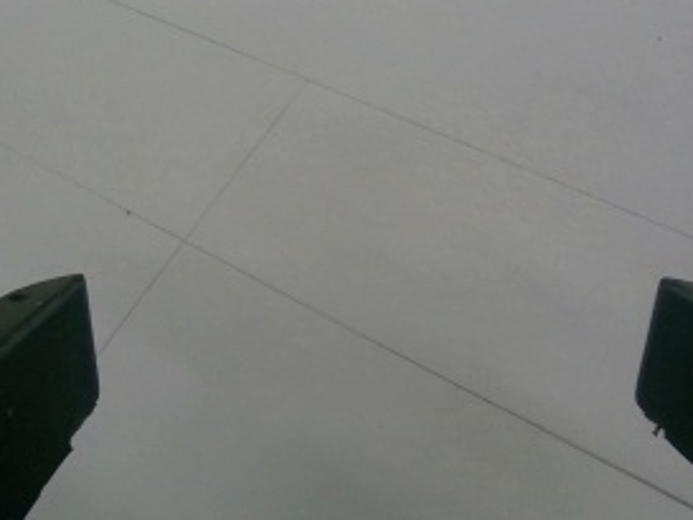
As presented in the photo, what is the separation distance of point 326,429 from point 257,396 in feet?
0.08

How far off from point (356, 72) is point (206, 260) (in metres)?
0.11

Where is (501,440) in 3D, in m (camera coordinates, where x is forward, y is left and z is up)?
(0.178, -0.049, -0.057)

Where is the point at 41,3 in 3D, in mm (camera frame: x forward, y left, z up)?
(262, 150, 126)

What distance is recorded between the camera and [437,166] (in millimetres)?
224

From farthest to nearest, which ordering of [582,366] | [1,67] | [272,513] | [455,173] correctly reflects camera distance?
[1,67] → [455,173] → [582,366] → [272,513]

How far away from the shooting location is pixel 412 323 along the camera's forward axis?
19.5cm

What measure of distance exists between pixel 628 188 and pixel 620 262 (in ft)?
0.11

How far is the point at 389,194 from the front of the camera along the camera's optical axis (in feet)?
0.71

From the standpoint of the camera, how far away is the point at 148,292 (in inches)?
7.77

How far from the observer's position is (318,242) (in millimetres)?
208

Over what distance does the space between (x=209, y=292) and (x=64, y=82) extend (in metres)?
0.13

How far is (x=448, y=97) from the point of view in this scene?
239mm

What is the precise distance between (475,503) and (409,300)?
68 millimetres

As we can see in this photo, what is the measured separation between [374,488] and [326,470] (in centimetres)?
1.6

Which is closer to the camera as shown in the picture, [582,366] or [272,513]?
[272,513]

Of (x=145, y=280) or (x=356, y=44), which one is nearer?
(x=145, y=280)

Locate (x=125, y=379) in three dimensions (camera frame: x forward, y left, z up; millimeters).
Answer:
(184, 75, -41)

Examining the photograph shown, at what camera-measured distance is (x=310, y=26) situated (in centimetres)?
25.7

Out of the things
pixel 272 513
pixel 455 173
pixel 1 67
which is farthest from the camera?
pixel 1 67

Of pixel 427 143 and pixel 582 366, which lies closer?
pixel 582 366

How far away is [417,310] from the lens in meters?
0.20

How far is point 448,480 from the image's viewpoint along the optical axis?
6.79 inches
